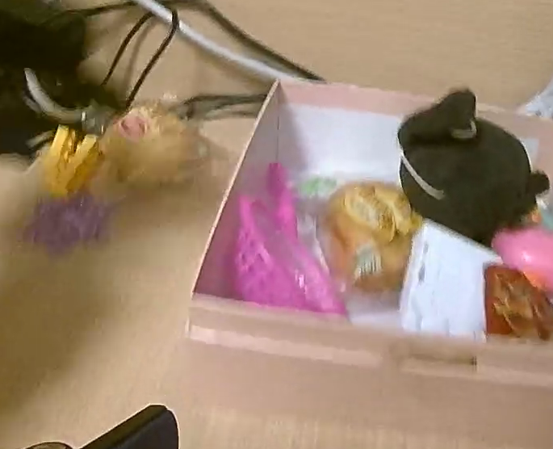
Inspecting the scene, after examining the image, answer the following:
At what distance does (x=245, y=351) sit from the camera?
0.250m

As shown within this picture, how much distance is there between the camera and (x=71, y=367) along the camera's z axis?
0.273 metres

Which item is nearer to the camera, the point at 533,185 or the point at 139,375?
the point at 139,375

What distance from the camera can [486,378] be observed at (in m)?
0.234

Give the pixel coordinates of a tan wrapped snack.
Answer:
(152,144)

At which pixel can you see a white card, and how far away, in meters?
(442, 280), 0.289 meters

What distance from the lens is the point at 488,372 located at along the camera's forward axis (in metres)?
0.233

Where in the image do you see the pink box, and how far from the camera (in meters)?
(414, 361), 0.236 meters

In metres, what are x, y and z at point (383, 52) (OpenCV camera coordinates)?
(0.079, -0.134, 0.454)

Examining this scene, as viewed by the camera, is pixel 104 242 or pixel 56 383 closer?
pixel 56 383

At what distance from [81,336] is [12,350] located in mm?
37

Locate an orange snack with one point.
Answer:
(366, 224)

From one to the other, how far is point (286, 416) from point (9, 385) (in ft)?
0.437

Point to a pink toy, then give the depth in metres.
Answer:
(535, 249), 0.315 metres

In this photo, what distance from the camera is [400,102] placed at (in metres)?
0.393

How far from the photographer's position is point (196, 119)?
0.466 metres

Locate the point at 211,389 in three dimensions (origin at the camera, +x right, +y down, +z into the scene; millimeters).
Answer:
(-31, 73, 265)

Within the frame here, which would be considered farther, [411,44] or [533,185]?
[411,44]

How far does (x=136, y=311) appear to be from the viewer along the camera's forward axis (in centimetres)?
30.5

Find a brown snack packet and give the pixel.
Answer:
[523, 304]

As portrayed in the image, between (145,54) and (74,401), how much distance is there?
317 millimetres

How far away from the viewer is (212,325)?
0.809 feet

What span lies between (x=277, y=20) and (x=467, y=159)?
20.7 centimetres
